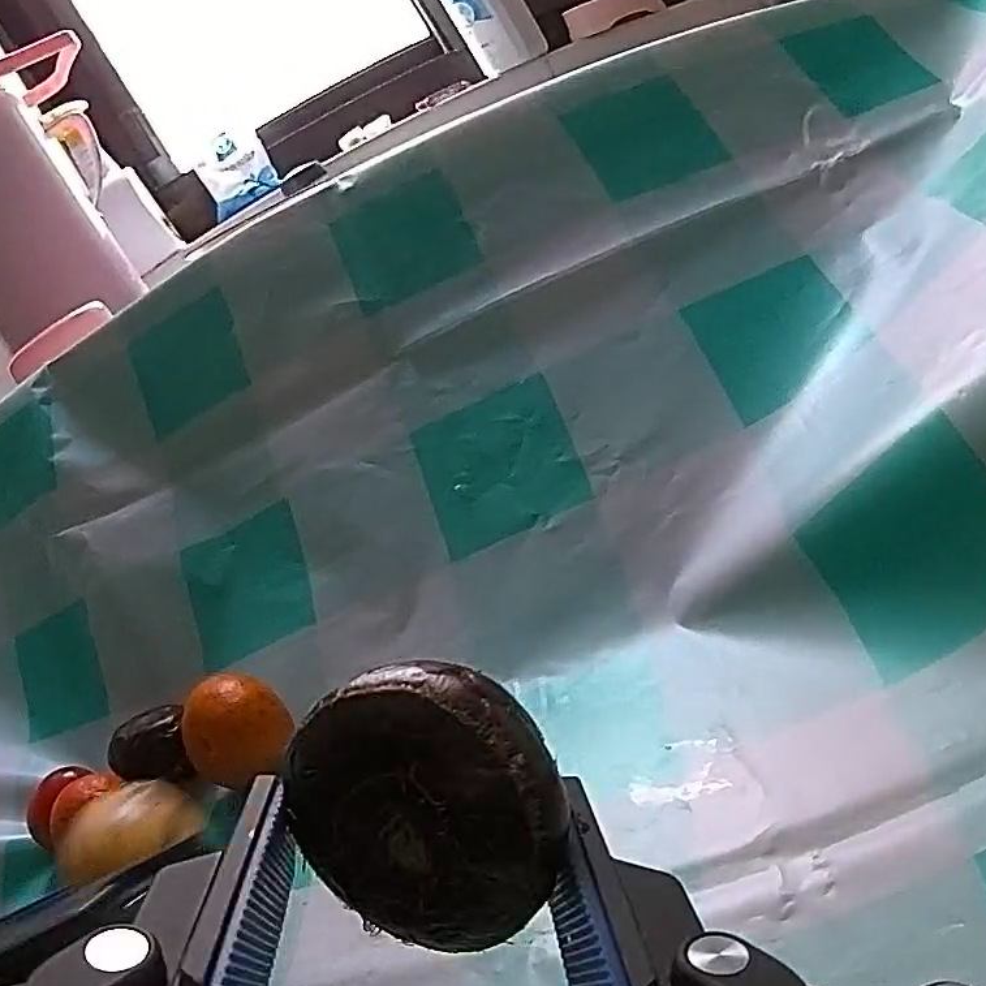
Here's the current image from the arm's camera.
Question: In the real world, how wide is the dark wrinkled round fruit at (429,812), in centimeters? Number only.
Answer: 4.1

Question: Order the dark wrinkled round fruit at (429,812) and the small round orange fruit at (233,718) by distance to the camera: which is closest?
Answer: dark wrinkled round fruit

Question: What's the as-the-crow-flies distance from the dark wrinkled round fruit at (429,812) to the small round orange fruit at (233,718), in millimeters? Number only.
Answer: 179

